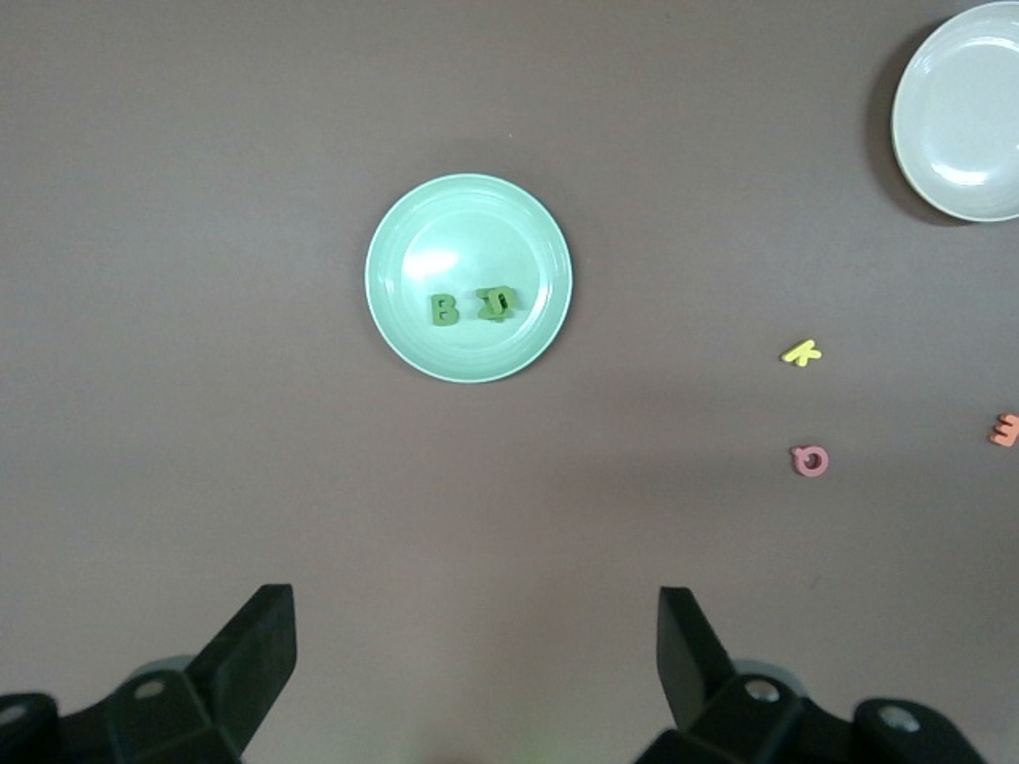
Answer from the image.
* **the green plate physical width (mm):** 199
